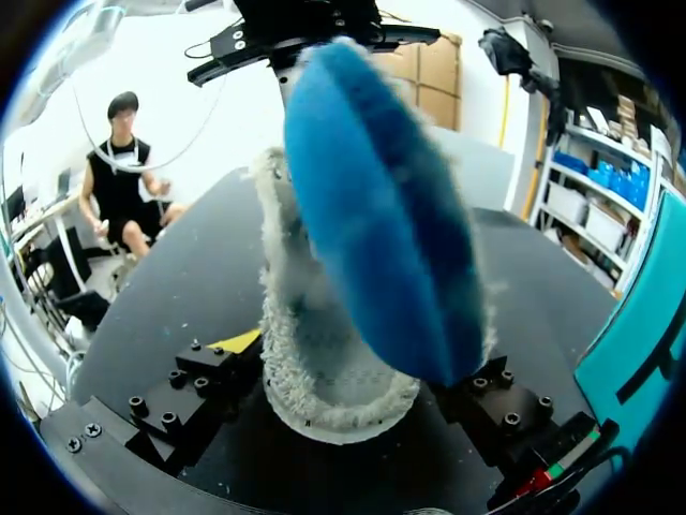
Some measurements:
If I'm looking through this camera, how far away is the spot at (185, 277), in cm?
Approximately 16.3 centimetres.
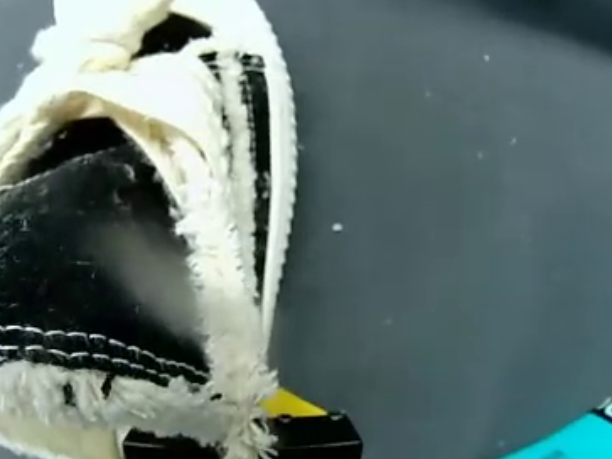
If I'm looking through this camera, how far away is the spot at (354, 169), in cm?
Approximately 15.8 centimetres.
